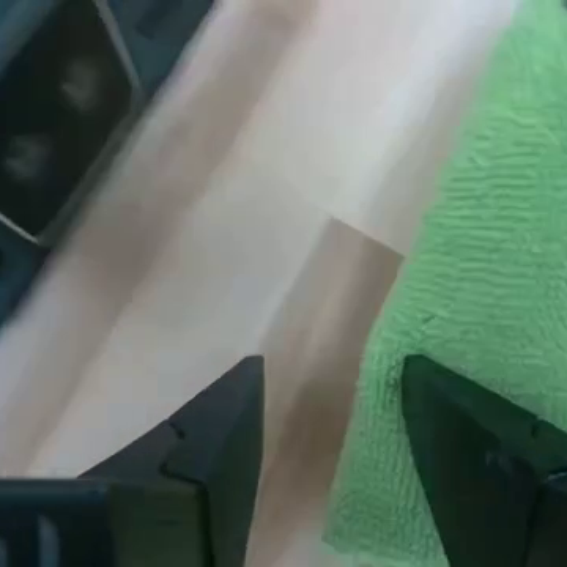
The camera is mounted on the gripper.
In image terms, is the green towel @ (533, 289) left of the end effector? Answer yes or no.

No

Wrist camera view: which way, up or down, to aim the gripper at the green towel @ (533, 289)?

Up, toward the green towel @ (533, 289).

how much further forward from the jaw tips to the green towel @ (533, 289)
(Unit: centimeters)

It's 0.7 cm.

